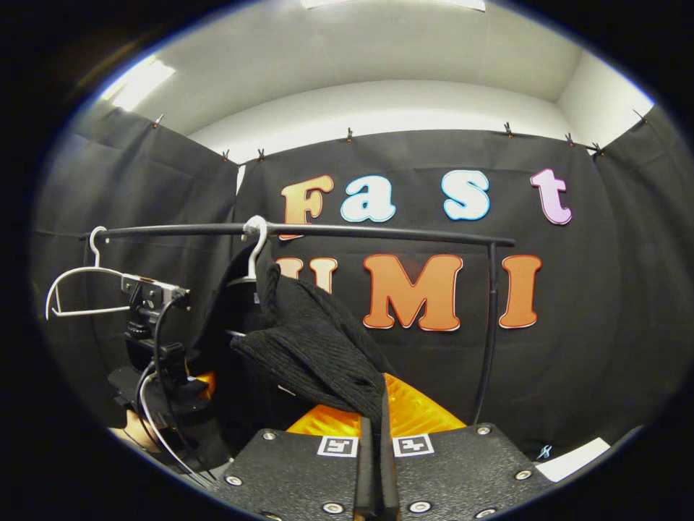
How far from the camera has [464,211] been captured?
0.80m

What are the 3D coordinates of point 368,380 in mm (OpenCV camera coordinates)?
(11, 82, 123)

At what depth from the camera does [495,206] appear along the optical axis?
75.8 centimetres

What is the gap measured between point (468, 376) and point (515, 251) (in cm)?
58.2

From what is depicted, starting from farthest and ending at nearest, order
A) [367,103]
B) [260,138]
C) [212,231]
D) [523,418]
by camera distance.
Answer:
[260,138]
[367,103]
[523,418]
[212,231]

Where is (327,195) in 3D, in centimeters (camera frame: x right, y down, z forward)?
(-9.5, -34.4, 105.2)

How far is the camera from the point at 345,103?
121.9cm

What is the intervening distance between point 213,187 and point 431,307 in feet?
4.33

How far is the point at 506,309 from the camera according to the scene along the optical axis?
27.55 inches

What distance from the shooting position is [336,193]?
1.04 metres

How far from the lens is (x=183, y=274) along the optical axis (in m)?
0.90

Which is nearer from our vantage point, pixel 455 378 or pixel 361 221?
pixel 455 378

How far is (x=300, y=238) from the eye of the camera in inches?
41.65

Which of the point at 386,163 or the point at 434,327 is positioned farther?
the point at 386,163

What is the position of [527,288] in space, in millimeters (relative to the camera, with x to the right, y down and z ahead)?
(676, 117, 677)

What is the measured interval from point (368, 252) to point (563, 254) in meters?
0.82

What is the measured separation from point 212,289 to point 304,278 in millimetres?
527

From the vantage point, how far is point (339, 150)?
3.566ft

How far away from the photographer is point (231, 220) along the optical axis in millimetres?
1260

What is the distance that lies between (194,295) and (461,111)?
1783 mm

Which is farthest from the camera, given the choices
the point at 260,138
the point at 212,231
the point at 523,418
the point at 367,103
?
the point at 260,138

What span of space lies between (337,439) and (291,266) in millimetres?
1026

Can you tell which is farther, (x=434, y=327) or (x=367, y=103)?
(x=367, y=103)
